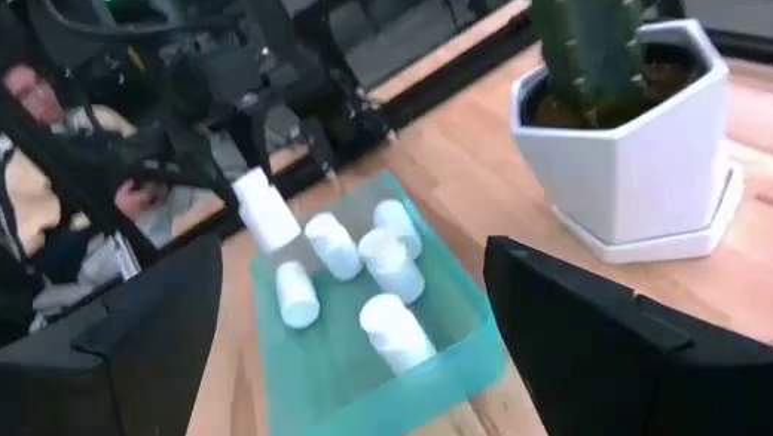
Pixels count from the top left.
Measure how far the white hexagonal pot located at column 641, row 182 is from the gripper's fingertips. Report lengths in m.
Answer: ~0.294 metres
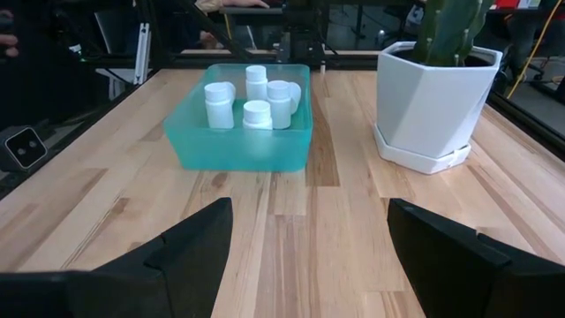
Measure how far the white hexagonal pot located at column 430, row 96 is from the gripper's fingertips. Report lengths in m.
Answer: ~0.271 metres
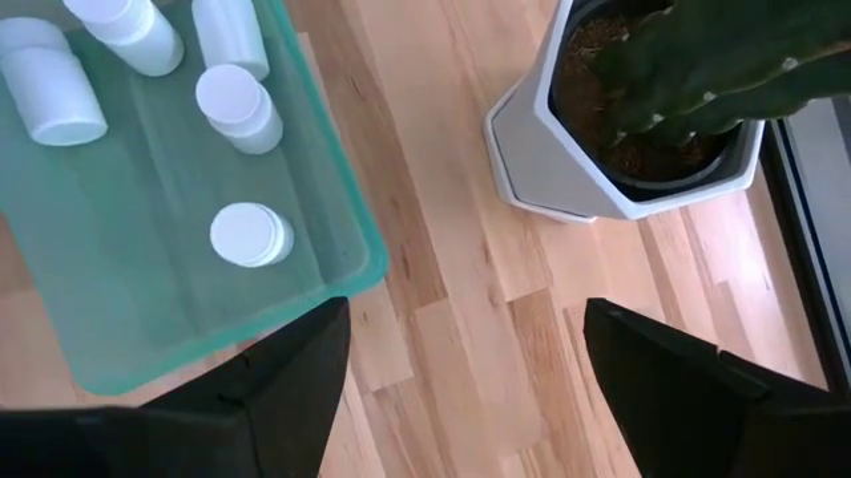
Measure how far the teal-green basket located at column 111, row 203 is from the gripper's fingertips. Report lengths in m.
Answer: ~0.310 metres
